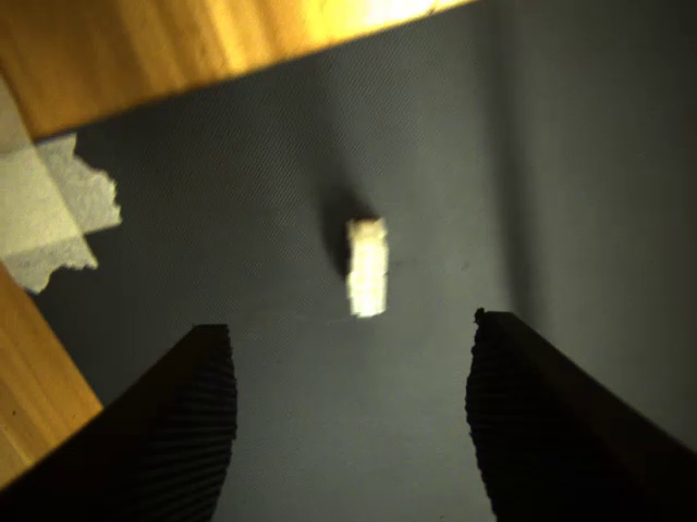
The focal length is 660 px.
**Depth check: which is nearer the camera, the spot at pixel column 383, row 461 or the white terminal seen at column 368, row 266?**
the white terminal seen at column 368, row 266

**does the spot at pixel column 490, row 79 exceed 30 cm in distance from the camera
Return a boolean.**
false

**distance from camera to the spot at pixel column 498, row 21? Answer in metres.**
0.218 m

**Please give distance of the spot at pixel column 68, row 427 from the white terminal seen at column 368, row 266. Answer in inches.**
5.6 in

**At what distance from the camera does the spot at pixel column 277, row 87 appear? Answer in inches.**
8.8 in

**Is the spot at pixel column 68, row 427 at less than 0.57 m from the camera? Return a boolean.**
true

